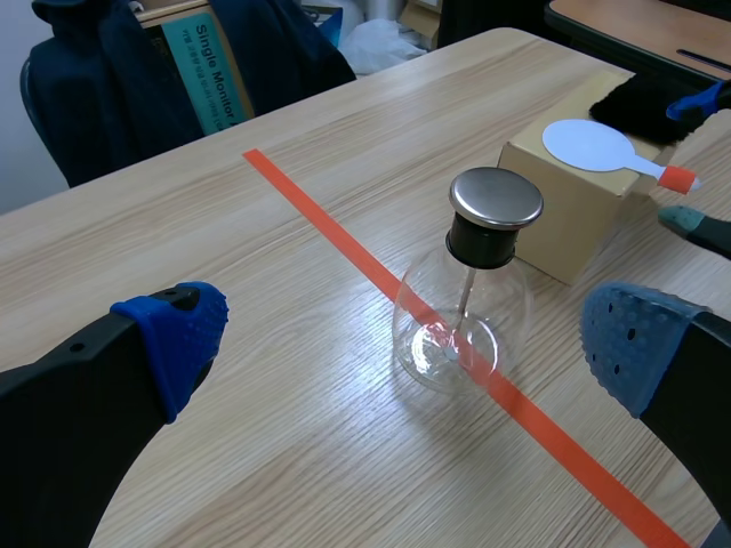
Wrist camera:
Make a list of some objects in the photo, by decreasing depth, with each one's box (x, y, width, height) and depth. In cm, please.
white plastic bag: [340, 19, 86, 55]; 217.4 cm
black cloth: [209, 0, 146, 115]; 61.8 cm
cardboard box: [136, 0, 119, 135]; 54.7 cm
dark blue jacket: [27, 0, 327, 186]; 52.8 cm
white round paddle: [543, 120, 158, 73]; 34.7 cm
cardboard box: [498, 72, 177, 212]; 34.1 cm
clear glass bottle: [393, 168, 150, 226]; 27.7 cm
red tape strip: [243, 150, 447, 398]; 26.9 cm

